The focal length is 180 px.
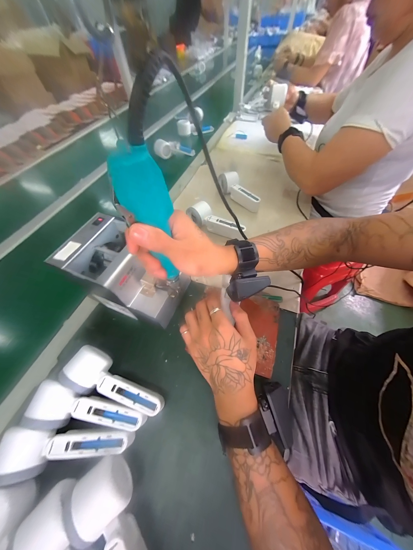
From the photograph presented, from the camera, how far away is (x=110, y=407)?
0.841ft

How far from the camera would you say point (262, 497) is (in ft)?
0.63

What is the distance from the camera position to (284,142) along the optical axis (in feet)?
1.66

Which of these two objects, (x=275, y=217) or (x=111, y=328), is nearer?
(x=111, y=328)

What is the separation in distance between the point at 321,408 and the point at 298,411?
4.6 cm

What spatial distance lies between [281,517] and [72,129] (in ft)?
4.90

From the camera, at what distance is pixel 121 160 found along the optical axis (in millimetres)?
137

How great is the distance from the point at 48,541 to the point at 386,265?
533 mm

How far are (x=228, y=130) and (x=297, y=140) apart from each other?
1.500 feet

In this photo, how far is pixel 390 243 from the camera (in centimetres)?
23.8

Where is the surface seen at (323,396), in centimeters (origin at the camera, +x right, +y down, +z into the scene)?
(23.7, 24.7, 36.2)

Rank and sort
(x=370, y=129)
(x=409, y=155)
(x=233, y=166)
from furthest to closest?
(x=233, y=166) > (x=409, y=155) > (x=370, y=129)

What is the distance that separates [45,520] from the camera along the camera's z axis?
0.20m

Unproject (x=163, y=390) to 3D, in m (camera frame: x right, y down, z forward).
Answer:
(-0.073, 0.197, 0.301)

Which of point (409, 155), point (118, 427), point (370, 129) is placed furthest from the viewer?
point (409, 155)

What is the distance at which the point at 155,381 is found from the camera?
0.31 metres

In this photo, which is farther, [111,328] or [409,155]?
[409,155]

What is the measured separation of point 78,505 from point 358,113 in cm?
78.7

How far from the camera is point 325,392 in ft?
1.18

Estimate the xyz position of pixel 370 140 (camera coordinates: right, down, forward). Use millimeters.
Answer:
(350, -288, 379)

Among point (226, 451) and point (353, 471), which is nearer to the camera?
point (226, 451)

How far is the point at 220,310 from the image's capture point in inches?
10.57

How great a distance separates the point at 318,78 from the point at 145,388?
185.3cm
